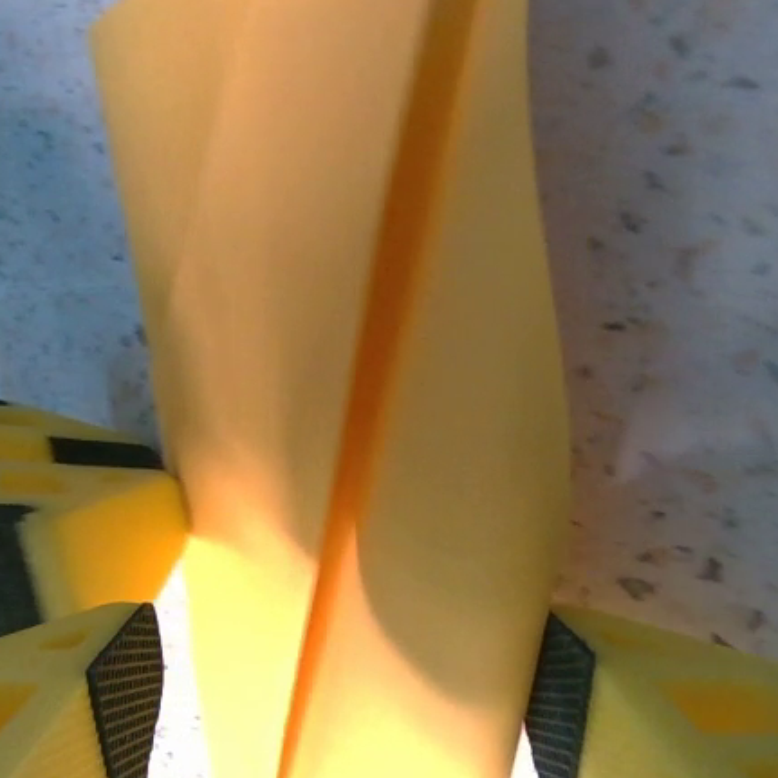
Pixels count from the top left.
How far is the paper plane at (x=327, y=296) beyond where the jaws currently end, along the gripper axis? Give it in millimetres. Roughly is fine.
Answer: 24 millimeters.
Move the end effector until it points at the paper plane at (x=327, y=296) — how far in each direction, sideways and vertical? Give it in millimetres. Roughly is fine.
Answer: 2 millimeters left; 39 millimeters up.
